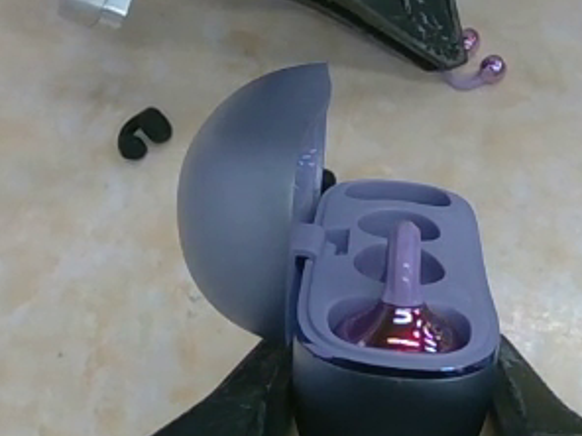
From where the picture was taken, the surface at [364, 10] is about 37.3 cm away.
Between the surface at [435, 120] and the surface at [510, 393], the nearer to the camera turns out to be the surface at [510, 393].
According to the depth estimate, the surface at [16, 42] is 45.7 cm from the camera.
